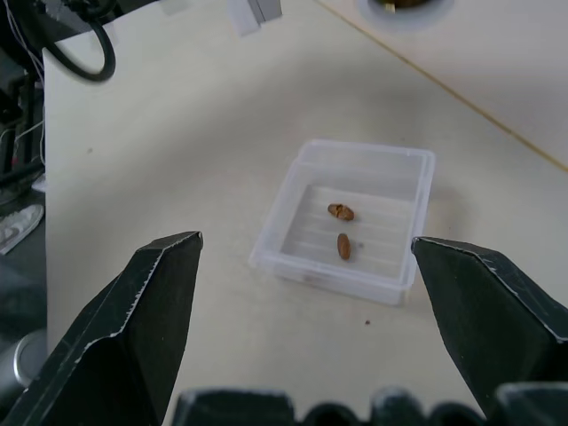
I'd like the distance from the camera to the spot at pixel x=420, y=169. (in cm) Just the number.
24.9
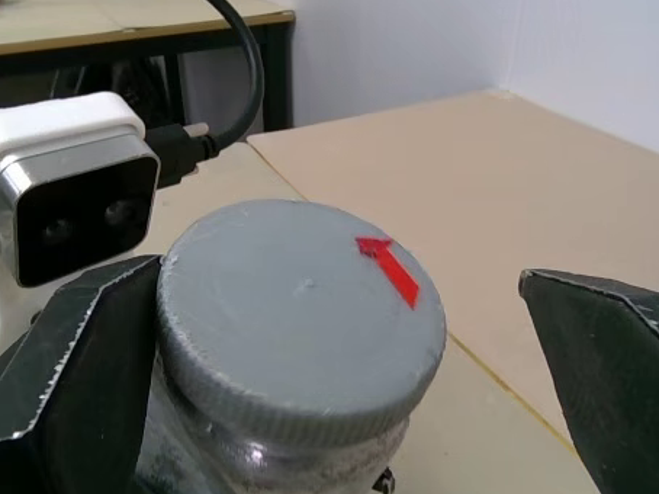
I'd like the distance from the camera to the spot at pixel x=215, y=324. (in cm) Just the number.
8.5
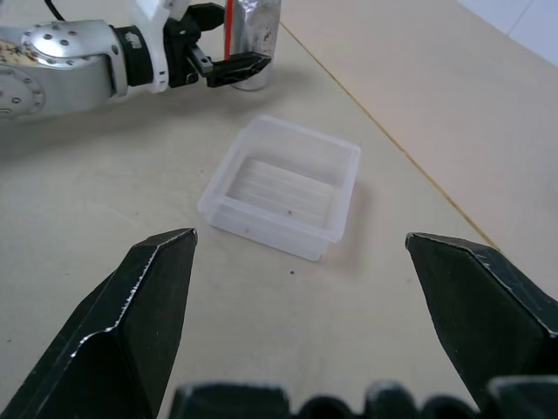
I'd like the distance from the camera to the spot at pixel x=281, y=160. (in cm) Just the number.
31.5
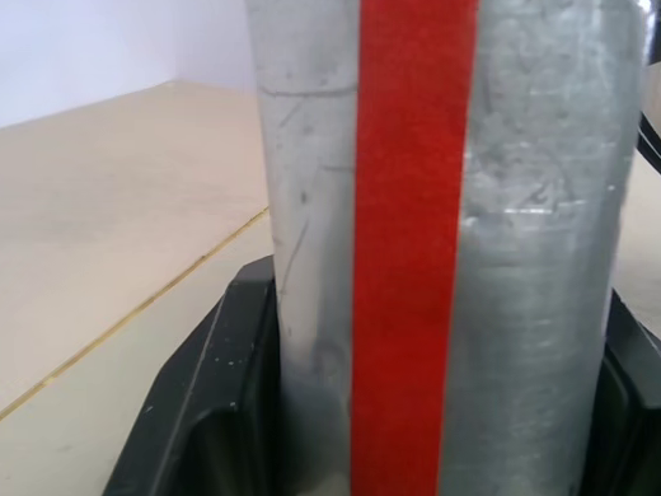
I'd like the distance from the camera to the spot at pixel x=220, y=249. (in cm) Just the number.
33.3
